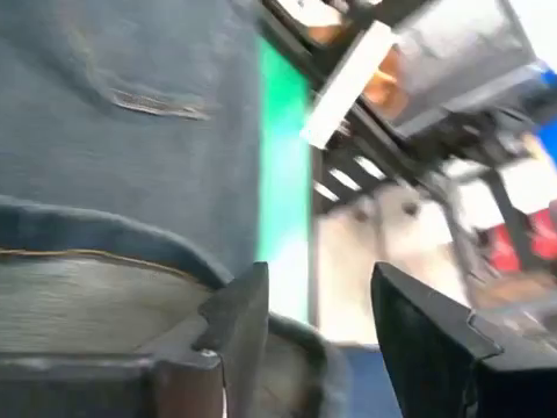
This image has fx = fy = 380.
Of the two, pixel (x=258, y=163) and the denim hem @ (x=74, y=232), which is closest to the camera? The denim hem @ (x=74, y=232).
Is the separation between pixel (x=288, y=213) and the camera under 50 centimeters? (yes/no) Yes.
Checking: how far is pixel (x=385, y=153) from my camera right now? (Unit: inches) Approx. 21.9 inches.
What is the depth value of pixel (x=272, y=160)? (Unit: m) Approx. 0.350 meters.
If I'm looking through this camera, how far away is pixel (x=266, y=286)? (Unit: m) Approx. 0.091 meters.
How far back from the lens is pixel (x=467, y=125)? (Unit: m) Approx. 0.538 meters.
